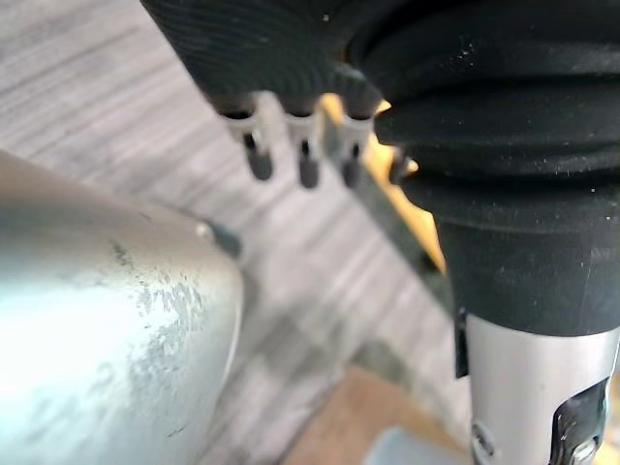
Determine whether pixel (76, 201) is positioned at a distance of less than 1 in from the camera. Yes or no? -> no
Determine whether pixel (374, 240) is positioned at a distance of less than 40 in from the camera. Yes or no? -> yes
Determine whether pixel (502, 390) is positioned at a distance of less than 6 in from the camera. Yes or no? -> yes
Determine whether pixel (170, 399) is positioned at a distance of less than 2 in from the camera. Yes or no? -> no
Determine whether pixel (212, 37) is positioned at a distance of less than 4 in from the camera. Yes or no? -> yes
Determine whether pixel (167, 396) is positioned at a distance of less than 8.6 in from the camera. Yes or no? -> yes
